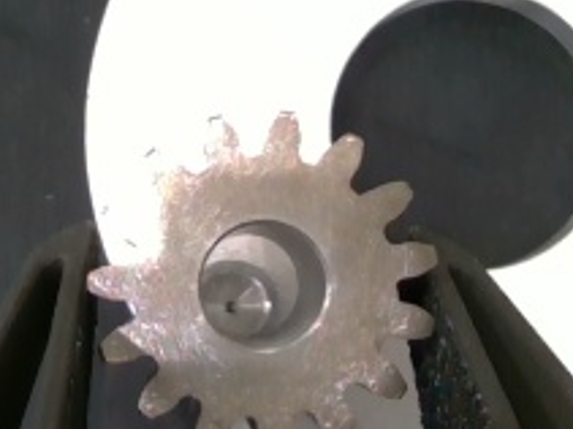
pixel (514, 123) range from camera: 7in
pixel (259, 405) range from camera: 4in
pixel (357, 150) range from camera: 4in
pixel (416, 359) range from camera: 5in
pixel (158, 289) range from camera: 4in
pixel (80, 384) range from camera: 4in
